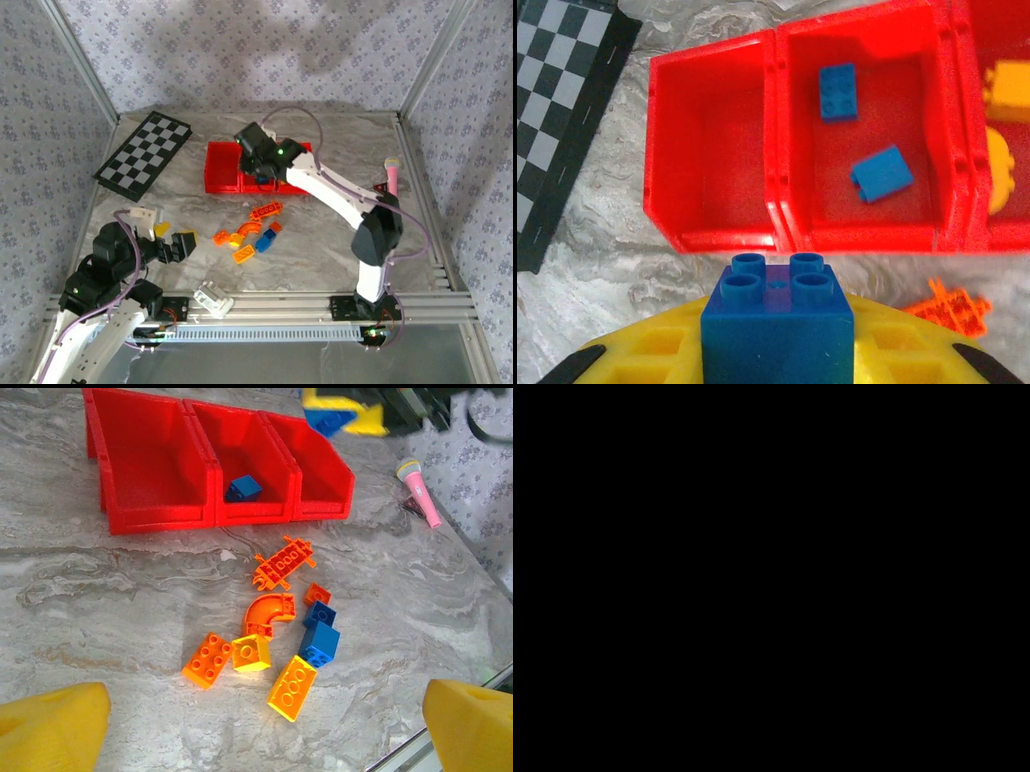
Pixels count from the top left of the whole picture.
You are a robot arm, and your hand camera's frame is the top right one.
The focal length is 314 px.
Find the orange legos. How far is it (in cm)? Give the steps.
Pixel: (1009, 92)
Edge pixels: (1006, 60), (1006, 121)
Span in the image = 121 − 60 = 61 px
Real span ≈ 4.6 cm
Depth = focal length × real span / span in the image = 314 × 4.6 / 61 = 23.7 cm
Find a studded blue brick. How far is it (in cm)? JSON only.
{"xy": [776, 328], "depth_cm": 6.1}
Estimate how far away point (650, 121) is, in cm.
27.5
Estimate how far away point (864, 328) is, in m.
0.069
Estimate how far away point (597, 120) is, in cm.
39.6
